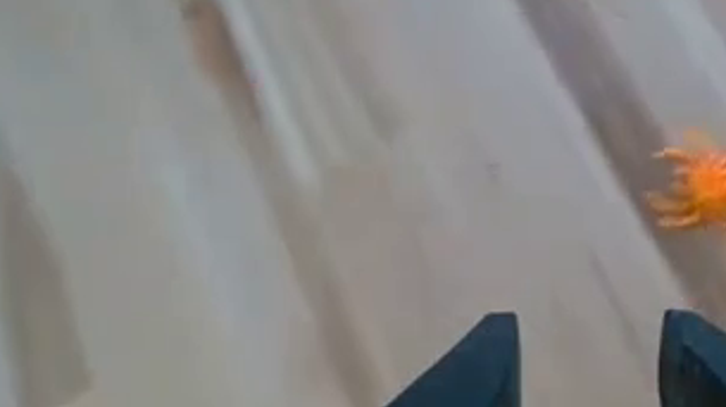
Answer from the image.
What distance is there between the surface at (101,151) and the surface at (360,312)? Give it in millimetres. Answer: 121 millimetres
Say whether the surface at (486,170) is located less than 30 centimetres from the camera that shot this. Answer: yes
